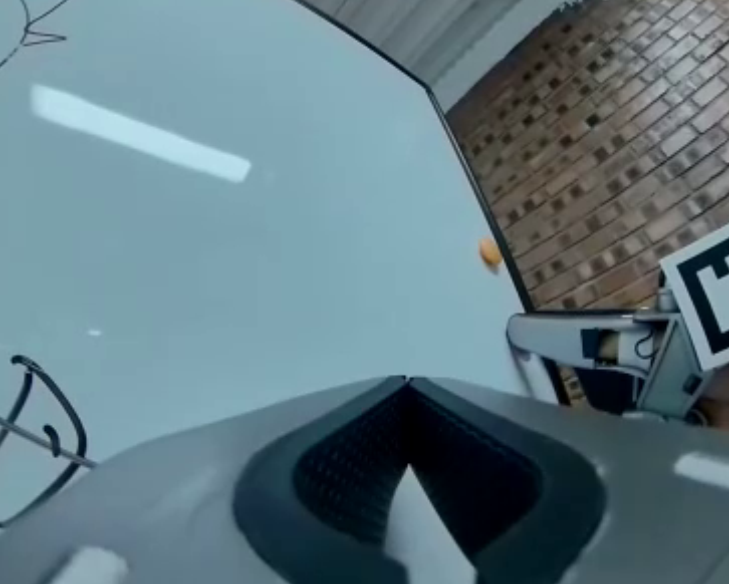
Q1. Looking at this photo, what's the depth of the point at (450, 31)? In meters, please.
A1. 1.198 meters

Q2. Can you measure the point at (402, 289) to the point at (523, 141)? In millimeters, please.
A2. 1086 millimeters

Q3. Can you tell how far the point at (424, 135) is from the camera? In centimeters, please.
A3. 30.7 centimeters

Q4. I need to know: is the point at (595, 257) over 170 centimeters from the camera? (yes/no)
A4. no

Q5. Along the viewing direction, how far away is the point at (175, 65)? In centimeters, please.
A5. 13.2 centimeters

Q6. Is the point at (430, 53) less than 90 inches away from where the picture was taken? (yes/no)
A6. yes

